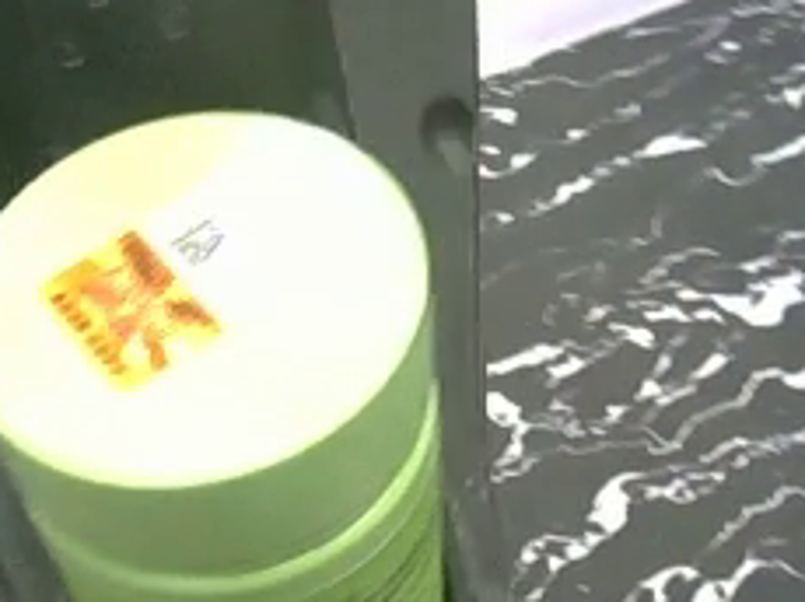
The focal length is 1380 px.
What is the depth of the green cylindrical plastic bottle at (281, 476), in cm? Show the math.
Actual size ≈ 4.4 cm
Endpoints: (24, 491), (436, 467)
Apparent size = √((436 − 24)² + (491 − 467)²) = 413 px
Depth = focal length × actual size / apparent size = 1380 × 4.4 / 413 = 14.7 cm
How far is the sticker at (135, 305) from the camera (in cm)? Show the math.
Actual size ≈ 1.2 cm
Endpoints: (86, 345), (173, 275)
Apparent size = √((173 − 86)² + (345 − 275)²) = 112 px
Depth = focal length × actual size / apparent size = 1380 × 1.2 / 112 = 14.8 cm
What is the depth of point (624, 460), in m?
0.637
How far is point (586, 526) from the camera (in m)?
0.623
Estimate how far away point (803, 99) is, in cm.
73.8
